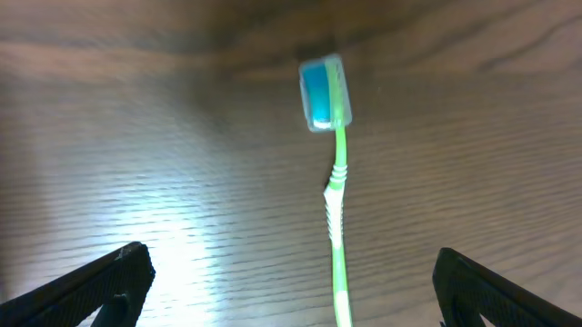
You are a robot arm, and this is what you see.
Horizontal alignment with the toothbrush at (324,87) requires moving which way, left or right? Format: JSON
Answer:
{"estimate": "right"}
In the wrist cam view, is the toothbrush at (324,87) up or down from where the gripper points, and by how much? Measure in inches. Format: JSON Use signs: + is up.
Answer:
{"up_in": 1.8}
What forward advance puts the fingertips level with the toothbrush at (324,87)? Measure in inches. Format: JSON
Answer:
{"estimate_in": 2.9}
